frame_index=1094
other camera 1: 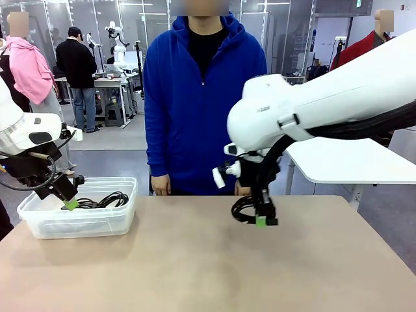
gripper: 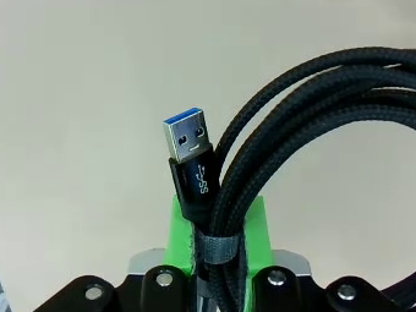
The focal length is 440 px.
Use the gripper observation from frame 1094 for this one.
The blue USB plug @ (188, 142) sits 4.9 inches from the camera.
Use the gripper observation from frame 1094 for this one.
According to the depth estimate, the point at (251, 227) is 5.1 inches from the camera.
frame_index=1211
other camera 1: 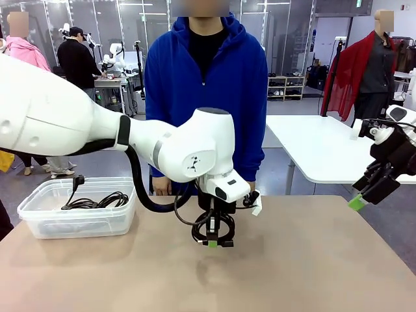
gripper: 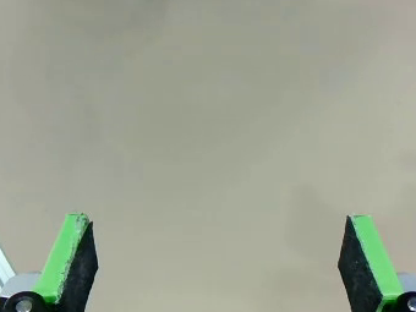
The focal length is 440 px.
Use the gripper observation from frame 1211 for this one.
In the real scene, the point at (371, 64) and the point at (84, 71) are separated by 10.5 inches, point to point.
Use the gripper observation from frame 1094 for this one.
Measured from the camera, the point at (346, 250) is 13.7 inches away.
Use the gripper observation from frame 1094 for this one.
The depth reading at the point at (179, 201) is 5.3 inches.
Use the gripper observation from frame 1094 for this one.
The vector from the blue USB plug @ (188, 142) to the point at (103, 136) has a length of 8.0 inches.
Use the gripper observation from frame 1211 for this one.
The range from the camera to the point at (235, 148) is 15.3 inches.
